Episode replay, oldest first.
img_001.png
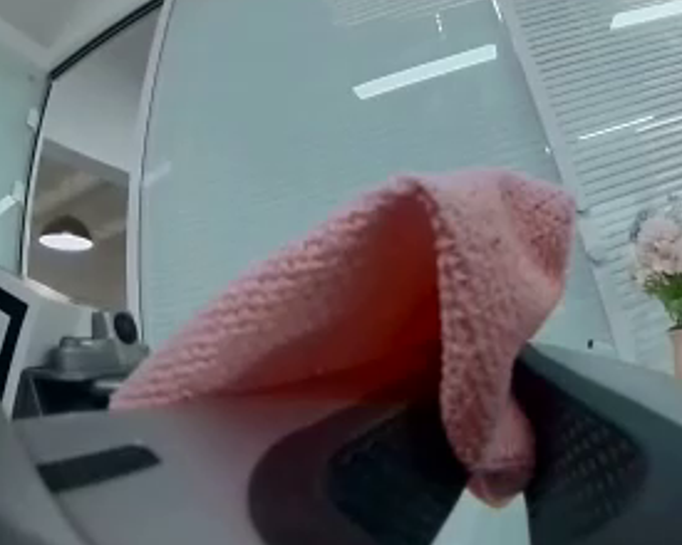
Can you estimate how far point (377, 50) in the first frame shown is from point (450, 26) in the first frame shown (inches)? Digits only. 7.3
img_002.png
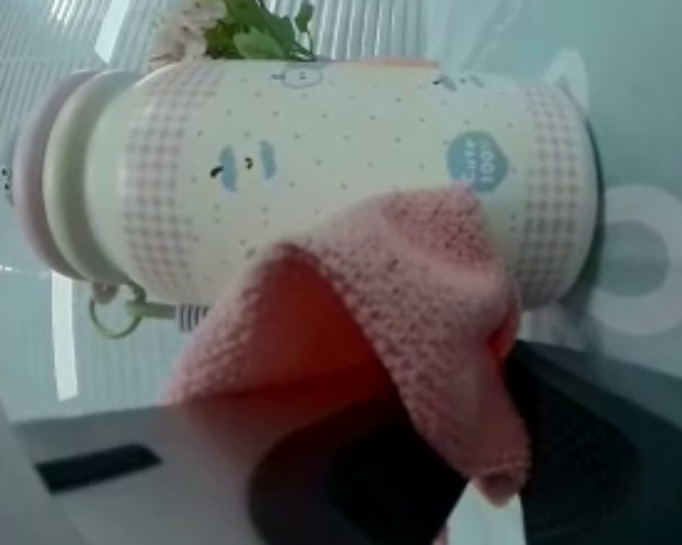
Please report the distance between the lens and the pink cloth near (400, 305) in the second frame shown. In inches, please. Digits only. 3.3
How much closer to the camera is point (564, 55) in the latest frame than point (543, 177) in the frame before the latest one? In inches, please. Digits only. 20.3
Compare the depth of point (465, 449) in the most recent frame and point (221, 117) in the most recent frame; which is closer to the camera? point (465, 449) in the most recent frame
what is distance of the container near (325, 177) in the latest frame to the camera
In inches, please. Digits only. 4.1
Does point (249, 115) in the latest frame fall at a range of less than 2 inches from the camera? No.
